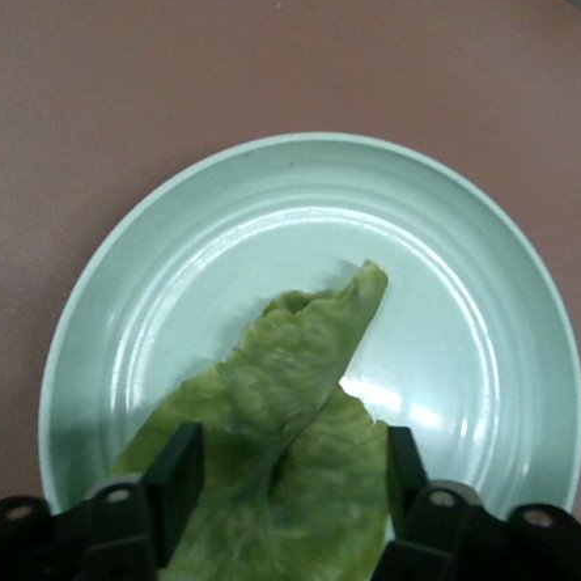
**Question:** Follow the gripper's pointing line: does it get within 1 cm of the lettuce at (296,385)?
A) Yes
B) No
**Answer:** B)

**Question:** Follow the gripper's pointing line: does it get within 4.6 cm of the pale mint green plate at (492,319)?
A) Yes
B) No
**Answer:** B)

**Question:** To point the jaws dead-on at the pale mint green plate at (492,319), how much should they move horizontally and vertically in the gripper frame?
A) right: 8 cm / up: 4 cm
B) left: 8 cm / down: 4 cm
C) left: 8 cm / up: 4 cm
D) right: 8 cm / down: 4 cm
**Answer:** A)

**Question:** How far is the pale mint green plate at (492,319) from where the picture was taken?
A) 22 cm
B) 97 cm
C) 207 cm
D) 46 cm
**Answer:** A)

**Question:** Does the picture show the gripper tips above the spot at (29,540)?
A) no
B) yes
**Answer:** B)

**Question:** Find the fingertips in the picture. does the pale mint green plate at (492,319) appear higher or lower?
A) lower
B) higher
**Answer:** B)

